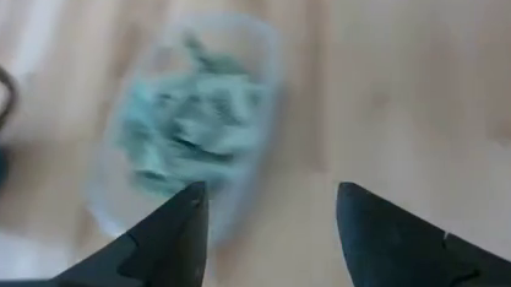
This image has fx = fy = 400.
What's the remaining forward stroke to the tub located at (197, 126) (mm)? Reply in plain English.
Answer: Only counting the approach direction, the tub located at (197, 126) is forward of the fingertip plane by 116 mm.
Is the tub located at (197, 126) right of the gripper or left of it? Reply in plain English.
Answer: Horizontally, the tub located at (197, 126) is offset from the gripper to the left.
